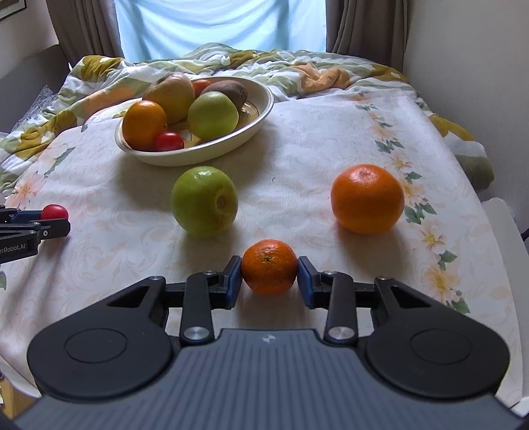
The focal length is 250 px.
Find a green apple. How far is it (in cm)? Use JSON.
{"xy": [204, 202], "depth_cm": 16.0}
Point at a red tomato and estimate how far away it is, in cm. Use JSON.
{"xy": [169, 141], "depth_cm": 22.7}
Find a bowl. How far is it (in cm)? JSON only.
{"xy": [260, 94], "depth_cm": 29.3}
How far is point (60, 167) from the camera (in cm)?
27.0
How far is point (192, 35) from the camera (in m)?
1.21
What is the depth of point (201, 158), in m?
0.23
